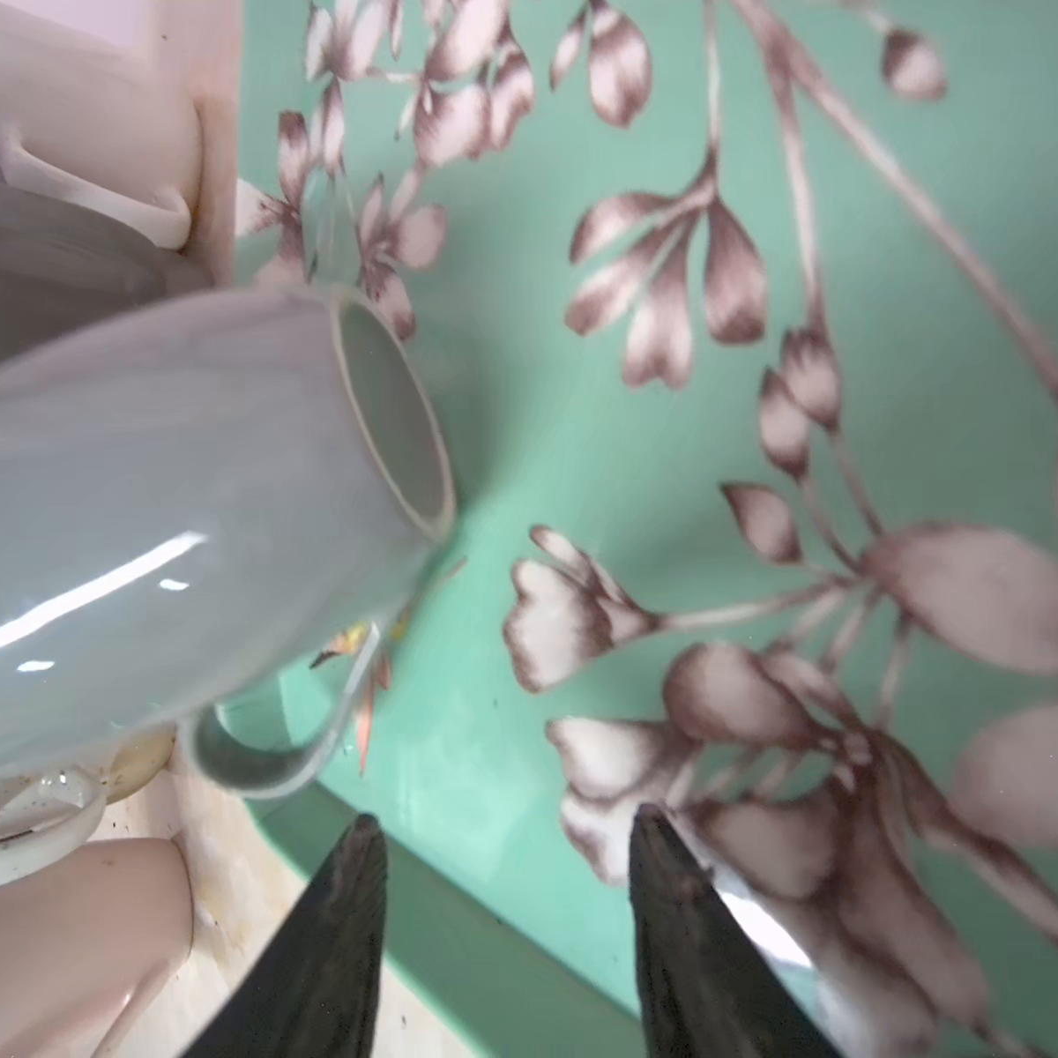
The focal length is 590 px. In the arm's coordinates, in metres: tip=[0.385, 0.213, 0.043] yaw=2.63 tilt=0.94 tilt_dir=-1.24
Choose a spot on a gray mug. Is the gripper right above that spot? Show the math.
Gray mug: pixel (119, 548)
Spot straight below the gripper: (609, 802)
Error right in the image ≈ -0.045 m
Error up in the image ≈ 0.044 m
Image right, in the arm's axes = (cos(yaw), sin(yaw)) = (cos(2.63), sin(2.63)) = (-0.872, 0.490)
Image up, in the arm's axes = (-sin(yaw), cos(yaw)) = (-0.490, -0.872)
Move = error right × image right + error up × image up = -0.045 × (-0.872, 0.490) + 0.044 × (-0.490, -0.872) = (0.018, -0.060) m
Target = tip + move = (0.385, 0.213) + (0.018, -0.060) = (0.403, 0.153) m
Distance to move = √(0.018² + (-0.060)²) = 0.063 m
Lined up (within 0.02 m)? 0.063 ≥ 0.02, so no
